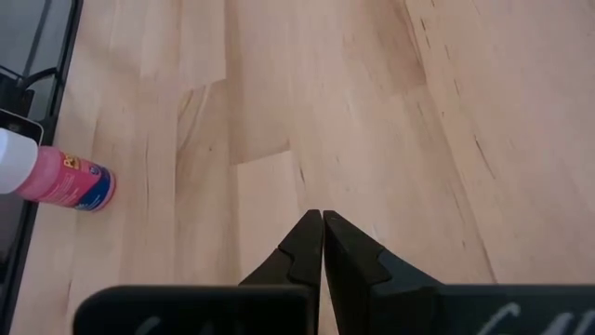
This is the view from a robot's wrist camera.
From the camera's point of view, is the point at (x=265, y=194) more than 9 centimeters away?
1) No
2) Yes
2) Yes

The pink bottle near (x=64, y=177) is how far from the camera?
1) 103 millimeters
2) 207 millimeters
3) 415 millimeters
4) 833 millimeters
2) 207 millimeters

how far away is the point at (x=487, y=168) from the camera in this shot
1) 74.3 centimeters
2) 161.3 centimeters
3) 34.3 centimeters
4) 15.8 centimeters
4) 15.8 centimeters

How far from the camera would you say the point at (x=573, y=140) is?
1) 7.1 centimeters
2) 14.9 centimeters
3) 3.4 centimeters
2) 14.9 centimeters

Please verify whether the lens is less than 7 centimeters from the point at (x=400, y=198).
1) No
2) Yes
1) No

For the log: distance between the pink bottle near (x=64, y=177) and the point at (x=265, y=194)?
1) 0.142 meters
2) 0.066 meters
1) 0.142 meters

